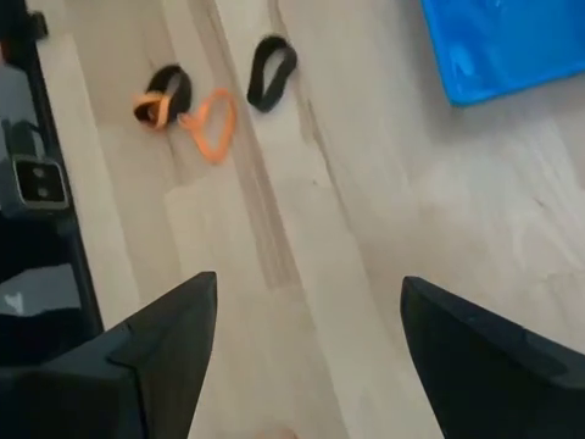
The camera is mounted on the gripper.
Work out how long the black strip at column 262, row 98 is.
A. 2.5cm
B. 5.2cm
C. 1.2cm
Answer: B
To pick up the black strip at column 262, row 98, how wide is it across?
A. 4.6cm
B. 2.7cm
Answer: B
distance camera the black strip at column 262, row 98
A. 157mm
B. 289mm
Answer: B
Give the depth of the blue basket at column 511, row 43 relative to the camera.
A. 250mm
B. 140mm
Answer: A
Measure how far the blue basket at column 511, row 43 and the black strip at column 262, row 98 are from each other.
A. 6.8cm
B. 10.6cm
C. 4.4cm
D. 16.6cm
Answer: D
